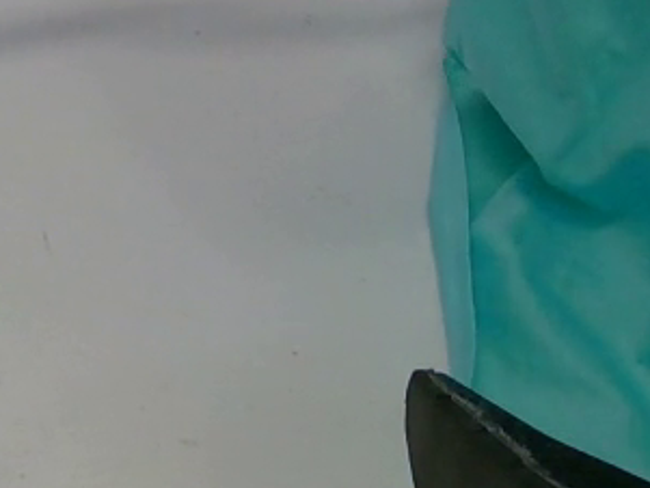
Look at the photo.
How far off is pixel 327,309 from whoever took this picture? Tell me briefly.
Answer:
Looks like 19.1 inches.
Depth reading at pixel 452,217? Tell me briefly.
Answer:
That's 20.8 inches.
What's the depth to pixel 253,14? Tell me briefly.
Answer:
Somewhere near 25.1 inches.
